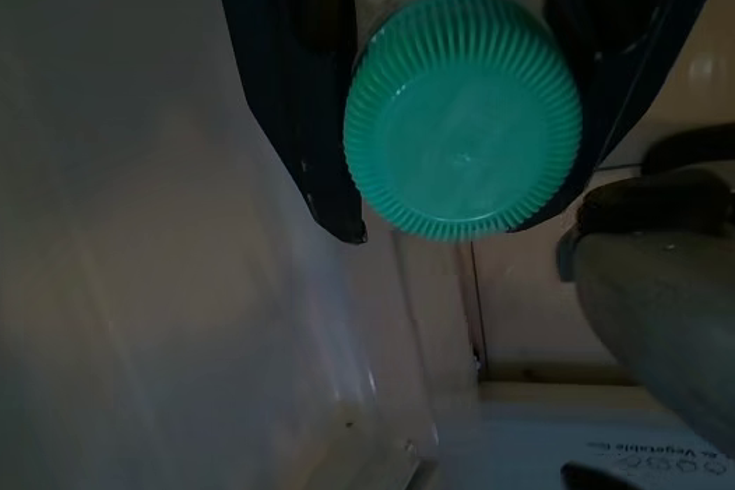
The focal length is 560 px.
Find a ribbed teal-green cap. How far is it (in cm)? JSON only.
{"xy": [463, 115], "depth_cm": 6.9}
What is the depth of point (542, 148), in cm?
7.2
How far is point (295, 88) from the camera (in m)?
0.072
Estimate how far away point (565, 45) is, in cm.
7.3
